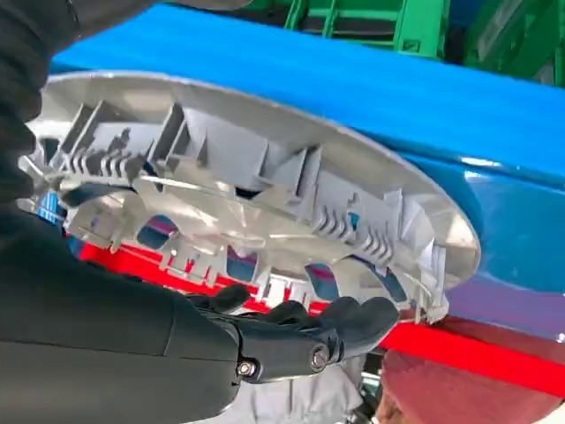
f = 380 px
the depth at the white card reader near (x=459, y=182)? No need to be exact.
I can't tell, because I don't see any white card reader.

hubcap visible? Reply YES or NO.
YES

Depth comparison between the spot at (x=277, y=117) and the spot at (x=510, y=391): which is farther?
the spot at (x=510, y=391)

